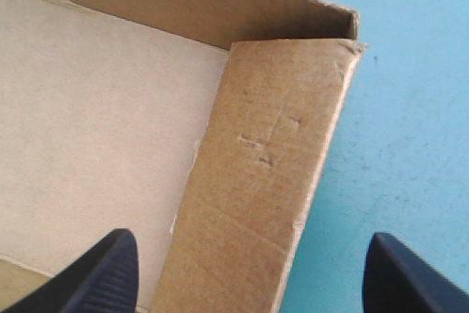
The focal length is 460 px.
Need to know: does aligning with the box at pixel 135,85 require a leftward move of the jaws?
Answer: Yes
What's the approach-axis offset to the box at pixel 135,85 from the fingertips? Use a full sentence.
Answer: Projected onto the approach axis, the distance from the fingertips to the box at pixel 135,85 comes to 20.1 cm.
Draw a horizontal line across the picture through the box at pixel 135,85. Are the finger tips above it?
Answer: No.
